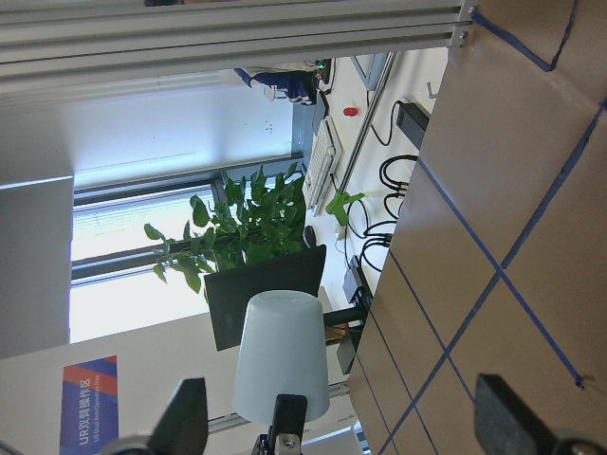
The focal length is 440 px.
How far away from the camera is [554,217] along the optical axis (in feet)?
1.571

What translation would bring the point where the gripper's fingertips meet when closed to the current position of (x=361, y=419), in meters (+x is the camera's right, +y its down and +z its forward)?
(0.159, 0.526, 1.179)

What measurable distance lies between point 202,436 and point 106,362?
281.4cm

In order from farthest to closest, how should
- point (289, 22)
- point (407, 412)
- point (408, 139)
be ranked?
point (407, 412) > point (408, 139) > point (289, 22)

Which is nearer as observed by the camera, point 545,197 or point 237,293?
point 545,197

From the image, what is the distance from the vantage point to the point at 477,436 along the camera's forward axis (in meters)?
0.143

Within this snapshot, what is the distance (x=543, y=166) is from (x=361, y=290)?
861mm

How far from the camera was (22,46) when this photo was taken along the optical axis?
16.11 inches

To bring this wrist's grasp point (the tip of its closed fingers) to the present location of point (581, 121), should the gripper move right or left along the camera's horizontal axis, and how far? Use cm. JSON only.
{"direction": "right", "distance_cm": 25.4}

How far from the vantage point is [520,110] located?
19.49 inches

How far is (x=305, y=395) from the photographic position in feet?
1.081

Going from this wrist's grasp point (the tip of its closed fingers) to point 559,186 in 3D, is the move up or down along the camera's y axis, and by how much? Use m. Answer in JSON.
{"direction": "up", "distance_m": 0.101}

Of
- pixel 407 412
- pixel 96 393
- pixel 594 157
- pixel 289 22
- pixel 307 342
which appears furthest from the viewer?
pixel 96 393

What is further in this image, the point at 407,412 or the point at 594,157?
the point at 407,412

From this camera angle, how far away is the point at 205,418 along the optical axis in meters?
0.146

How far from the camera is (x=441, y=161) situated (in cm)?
66.3

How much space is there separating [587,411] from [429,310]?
1.075ft

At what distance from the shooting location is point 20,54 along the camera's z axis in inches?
16.08

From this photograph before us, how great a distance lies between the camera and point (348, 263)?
4.522ft

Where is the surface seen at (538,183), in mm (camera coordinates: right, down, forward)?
(260, -49, 492)

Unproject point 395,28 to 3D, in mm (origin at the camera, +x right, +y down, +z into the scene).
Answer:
(104, -229, 508)

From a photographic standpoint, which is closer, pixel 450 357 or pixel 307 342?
pixel 307 342

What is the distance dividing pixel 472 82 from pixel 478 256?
23.6 centimetres

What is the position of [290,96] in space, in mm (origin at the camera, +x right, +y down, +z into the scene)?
(-57, -501, 1680)

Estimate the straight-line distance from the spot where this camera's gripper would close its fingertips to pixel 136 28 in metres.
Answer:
0.406

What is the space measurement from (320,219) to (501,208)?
1086 millimetres

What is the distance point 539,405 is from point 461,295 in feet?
0.598
